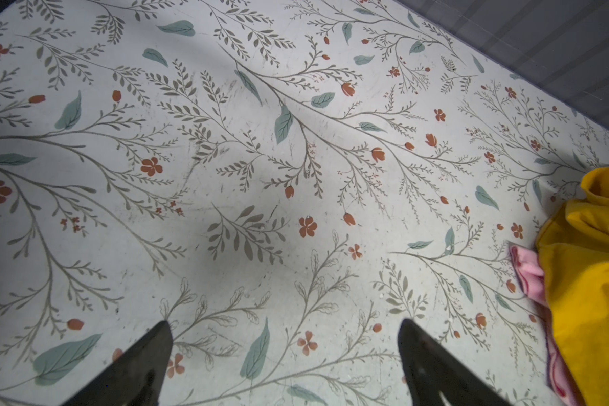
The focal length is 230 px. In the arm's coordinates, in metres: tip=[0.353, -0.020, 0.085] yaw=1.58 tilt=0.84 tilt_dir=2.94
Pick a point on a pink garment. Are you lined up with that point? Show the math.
Pink garment: at (528, 269)
Where the gripper would land if lowered vertically: (259, 318)
Offset right in the image: about 0.259 m
Offset up in the image: about 0.033 m
Image right, in the arm's axes = (cos(yaw), sin(yaw)) = (cos(1.58), sin(1.58)) = (-0.009, 1.000)
Image up, in the arm's axes = (-sin(yaw), cos(yaw)) = (-1.000, -0.009)
Move = offset right * image right + offset up * image up = 0.259 * (-0.009, 1.000) + 0.033 * (-1.000, -0.009) = (-0.035, 0.259) m
Target = tip + move = (0.353, -0.020) + (-0.035, 0.259) = (0.318, 0.239) m
Length of the move = sqrt((-0.035)^2 + 0.259^2) = 0.261 m
Lined up (within 0.02 m)? 0.261 >= 0.02, so no
